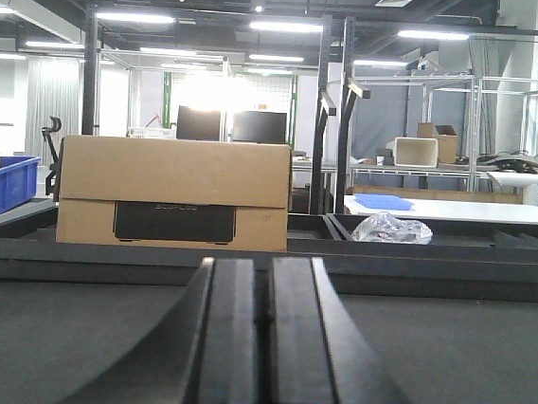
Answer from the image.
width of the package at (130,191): 0.7 ft
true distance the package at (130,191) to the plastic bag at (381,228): 3.5 ft
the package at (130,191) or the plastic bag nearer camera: the package
